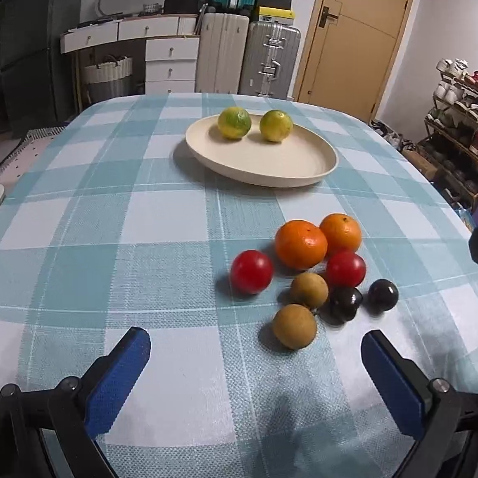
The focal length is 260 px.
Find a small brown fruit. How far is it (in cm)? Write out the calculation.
Location: (293, 326)
Edge pixels: (279, 310), (311, 342)
Apparent size = √((311 - 279)² + (342 - 310)²) = 45 px
True size ≈ 3.1 cm
Depth = focal length × true size / apparent size = 260 × 3.1 / 45 = 17.9 cm
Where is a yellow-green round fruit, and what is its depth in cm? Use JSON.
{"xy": [277, 125], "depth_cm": 36.4}
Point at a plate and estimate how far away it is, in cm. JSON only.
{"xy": [304, 158], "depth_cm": 37.9}
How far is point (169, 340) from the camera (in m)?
0.17
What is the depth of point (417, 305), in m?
0.23
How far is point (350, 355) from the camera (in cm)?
18.4
